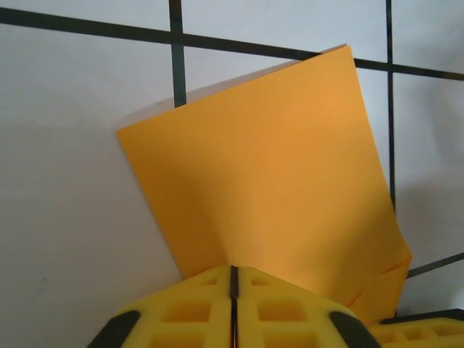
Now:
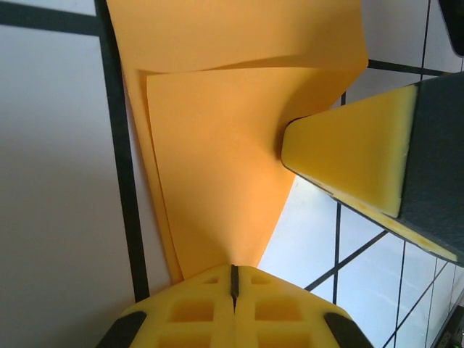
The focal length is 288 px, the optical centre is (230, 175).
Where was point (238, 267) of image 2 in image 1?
on the gripper
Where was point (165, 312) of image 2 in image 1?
on the gripper
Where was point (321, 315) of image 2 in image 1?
on the gripper
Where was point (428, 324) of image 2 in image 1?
out of view
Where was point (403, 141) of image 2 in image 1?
out of view
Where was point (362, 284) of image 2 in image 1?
out of view
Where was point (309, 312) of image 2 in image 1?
on the gripper
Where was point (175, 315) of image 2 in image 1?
on the gripper
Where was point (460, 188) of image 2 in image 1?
out of view
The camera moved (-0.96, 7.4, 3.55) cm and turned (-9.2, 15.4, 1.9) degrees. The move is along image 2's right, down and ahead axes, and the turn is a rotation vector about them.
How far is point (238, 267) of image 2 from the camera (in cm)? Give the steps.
Same point in image 1: it moves with the camera, so can't triangulate
Depth by eye ≈ 8.8 cm
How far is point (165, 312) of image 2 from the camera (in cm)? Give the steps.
Same point in image 1: it moves with the camera, so can't triangulate
Depth by eye ≈ 6.5 cm
